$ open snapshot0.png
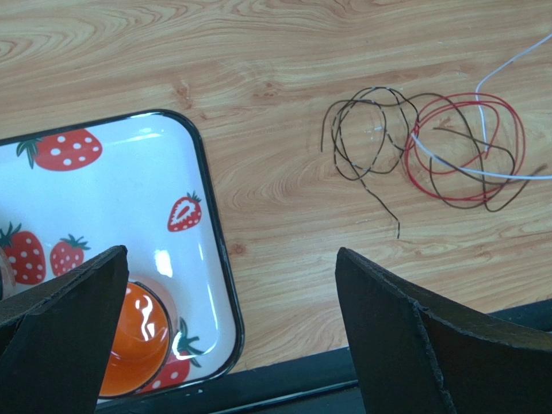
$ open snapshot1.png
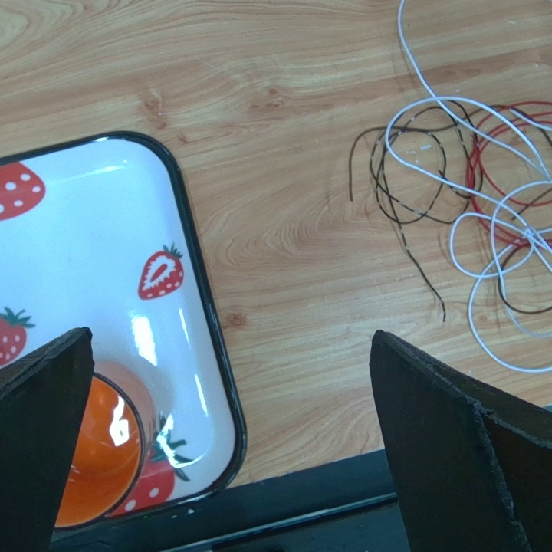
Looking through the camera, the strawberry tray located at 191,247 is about 35.4 cm away.
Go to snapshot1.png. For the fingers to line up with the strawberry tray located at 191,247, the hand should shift 3.1 cm to the left.
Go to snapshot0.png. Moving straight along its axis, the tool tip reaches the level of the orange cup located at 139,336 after 3.7 cm.
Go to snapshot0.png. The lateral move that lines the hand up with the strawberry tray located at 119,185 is 11.5 cm to the left.
